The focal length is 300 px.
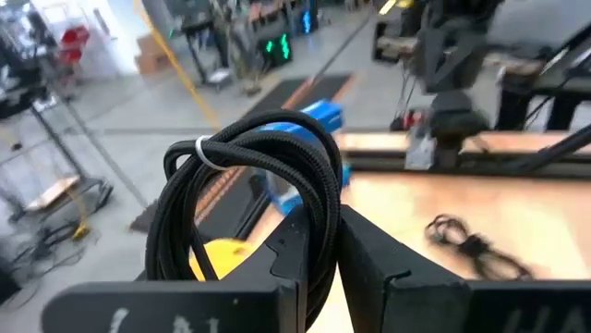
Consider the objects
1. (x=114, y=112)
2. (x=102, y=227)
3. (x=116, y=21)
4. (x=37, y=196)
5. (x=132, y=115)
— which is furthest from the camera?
(x=116, y=21)

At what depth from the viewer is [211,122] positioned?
136.49 inches

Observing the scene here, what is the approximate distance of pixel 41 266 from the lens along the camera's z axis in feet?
6.565

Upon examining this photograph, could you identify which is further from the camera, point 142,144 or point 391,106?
point 142,144

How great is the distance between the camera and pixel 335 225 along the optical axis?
0.308 ft

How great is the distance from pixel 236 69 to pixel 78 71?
3380mm

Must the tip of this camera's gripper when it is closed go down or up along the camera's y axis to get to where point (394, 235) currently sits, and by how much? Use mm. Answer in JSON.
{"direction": "down", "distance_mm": 98}

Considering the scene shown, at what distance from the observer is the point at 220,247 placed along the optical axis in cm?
48.5

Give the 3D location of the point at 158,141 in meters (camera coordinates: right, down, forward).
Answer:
(-1.581, -0.318, 3.376)

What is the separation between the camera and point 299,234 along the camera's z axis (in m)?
0.079

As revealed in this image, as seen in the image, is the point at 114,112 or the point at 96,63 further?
the point at 96,63

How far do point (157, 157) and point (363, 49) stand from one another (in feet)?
10.983

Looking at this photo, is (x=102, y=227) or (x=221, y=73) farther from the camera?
(x=221, y=73)

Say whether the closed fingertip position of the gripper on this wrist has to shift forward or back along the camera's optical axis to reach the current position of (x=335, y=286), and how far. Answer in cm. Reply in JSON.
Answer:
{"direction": "forward", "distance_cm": 35.9}

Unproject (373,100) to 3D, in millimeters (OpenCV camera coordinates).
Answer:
(756, -687, 2988)

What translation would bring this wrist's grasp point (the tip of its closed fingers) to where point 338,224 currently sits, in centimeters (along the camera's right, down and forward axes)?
(0.3, -0.2, -1.5)

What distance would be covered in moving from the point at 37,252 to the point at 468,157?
2767 mm

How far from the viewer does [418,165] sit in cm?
64.3

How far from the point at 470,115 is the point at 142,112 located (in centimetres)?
473.0

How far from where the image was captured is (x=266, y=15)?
4520 mm

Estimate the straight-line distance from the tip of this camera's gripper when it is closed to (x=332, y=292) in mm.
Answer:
393

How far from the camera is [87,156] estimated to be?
332.8cm

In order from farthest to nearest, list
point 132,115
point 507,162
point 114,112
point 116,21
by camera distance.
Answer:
point 116,21 → point 114,112 → point 132,115 → point 507,162

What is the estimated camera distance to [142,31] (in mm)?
5641

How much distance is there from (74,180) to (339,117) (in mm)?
2917

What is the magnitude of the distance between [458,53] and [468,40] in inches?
0.72

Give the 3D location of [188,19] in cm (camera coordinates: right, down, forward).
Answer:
(-139.6, -190.7, 379.9)
